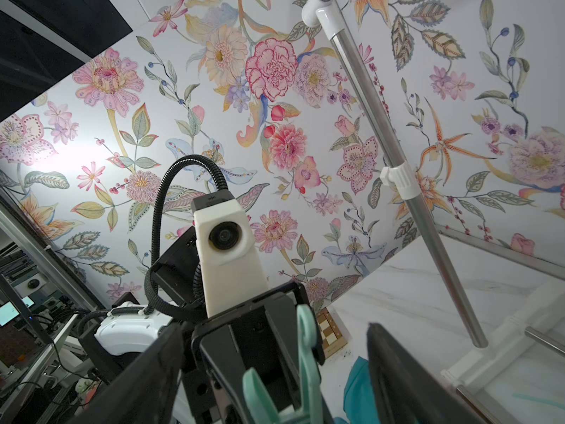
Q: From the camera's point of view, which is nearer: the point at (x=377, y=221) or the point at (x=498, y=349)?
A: The point at (x=498, y=349).
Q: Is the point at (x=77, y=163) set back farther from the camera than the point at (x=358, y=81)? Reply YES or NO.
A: YES.
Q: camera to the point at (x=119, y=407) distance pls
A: 6.2 centimeters.
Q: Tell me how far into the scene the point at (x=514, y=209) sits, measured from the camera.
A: 56.7 centimeters.
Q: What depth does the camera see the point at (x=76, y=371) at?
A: 73.3 centimeters.
